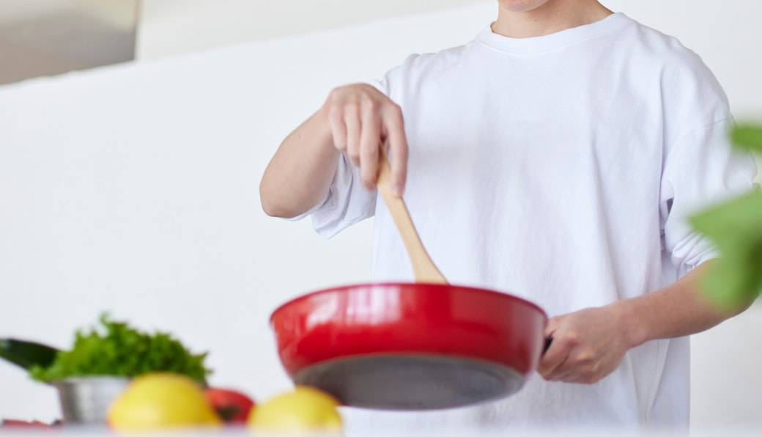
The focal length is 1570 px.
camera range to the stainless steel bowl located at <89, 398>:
1.4 m
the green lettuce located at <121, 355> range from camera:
1.5 m
